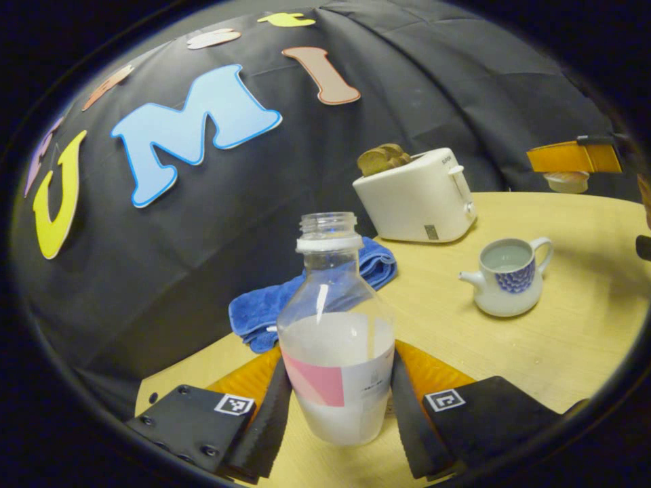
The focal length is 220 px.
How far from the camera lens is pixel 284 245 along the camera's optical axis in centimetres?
45.0

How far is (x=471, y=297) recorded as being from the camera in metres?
0.223

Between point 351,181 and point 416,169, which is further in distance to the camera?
point 351,181

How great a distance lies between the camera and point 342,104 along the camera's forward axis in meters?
0.439

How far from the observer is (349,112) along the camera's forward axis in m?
0.448

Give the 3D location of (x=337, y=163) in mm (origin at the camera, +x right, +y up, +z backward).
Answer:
(26, 208, -462)

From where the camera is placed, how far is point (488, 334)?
161mm

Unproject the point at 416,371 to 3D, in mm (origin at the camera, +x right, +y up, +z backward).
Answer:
(47, -75, -87)

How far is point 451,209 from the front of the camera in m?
0.319

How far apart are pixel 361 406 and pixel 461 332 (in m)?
0.165

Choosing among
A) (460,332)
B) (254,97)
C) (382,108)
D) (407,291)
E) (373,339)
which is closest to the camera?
(373,339)

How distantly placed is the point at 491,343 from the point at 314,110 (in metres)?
0.585

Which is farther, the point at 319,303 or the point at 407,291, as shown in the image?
the point at 407,291

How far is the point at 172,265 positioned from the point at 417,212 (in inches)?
20.11

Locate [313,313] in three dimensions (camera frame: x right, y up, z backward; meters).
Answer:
(-0.006, -0.036, -0.094)

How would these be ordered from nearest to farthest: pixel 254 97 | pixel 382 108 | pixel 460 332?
pixel 460 332 → pixel 254 97 → pixel 382 108

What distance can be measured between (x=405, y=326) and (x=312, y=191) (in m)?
0.351

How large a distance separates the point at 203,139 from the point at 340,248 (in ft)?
1.501

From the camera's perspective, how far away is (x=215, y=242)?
0.406m

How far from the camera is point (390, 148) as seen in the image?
358 millimetres

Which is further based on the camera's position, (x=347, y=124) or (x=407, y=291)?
(x=347, y=124)

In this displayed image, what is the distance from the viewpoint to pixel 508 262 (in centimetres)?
17.5

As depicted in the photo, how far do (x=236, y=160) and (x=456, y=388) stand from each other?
0.489 m
